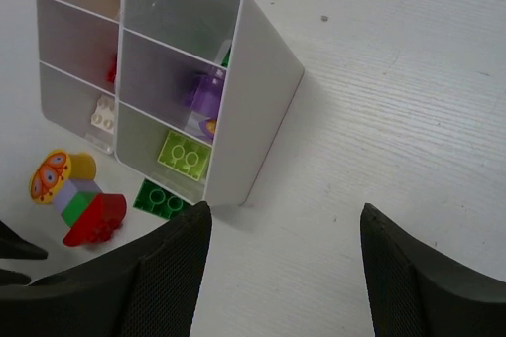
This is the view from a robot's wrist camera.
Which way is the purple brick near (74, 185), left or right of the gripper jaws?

left

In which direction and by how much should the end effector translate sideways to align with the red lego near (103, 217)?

left by 183 mm

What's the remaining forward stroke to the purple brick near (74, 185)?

143 mm

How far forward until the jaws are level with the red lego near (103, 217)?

114 mm

